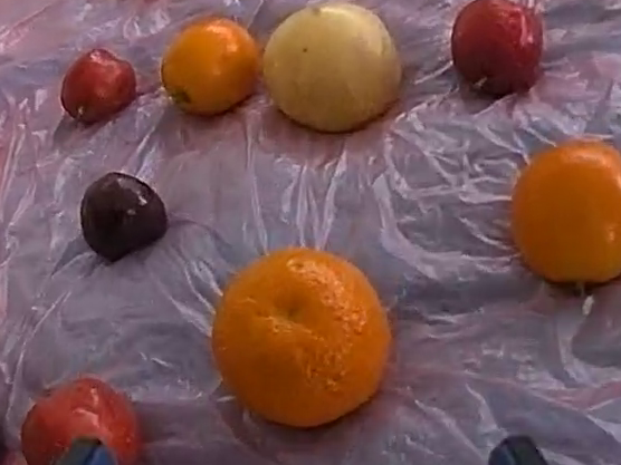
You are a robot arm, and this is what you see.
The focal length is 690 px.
For which would a laser rangefinder at the camera measure a longer light flight time: the smooth round orange near 299,337 or the pale yellow round fruit near 331,65? Answer: the pale yellow round fruit
If a scanner read this picture from top to bottom, which of the smooth round orange near 299,337 or the pale yellow round fruit near 331,65 would get scanned last? Answer: the smooth round orange
